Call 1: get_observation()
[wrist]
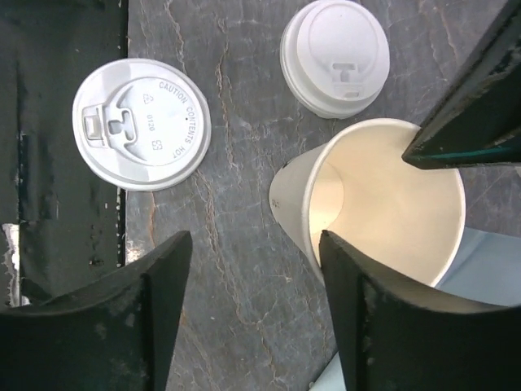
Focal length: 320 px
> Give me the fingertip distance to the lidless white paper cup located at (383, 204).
The fingertips are 95 mm from the lidless white paper cup located at (383, 204).
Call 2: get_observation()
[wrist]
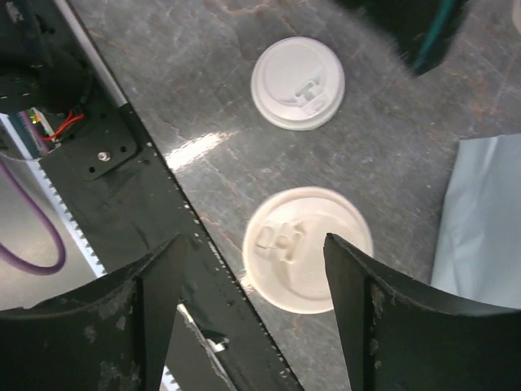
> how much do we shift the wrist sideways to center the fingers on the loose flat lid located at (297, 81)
Approximately 40 mm to the right.
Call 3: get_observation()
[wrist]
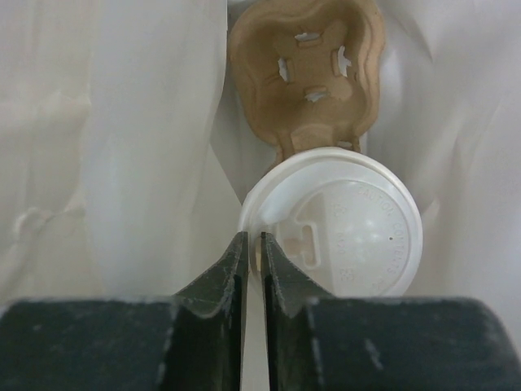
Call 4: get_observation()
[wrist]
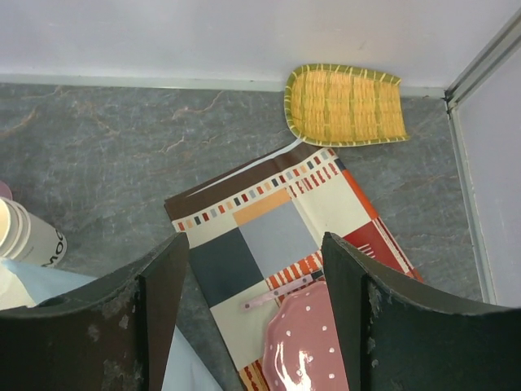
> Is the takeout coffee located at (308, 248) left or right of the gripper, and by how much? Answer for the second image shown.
Around 36 mm to the right.
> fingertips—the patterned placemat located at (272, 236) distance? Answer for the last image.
359 mm from the fingertips.
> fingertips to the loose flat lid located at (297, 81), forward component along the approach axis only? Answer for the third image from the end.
About 198 mm along the axis.
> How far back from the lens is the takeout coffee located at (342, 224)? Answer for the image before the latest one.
The takeout coffee located at (342, 224) sits about 147 mm away.
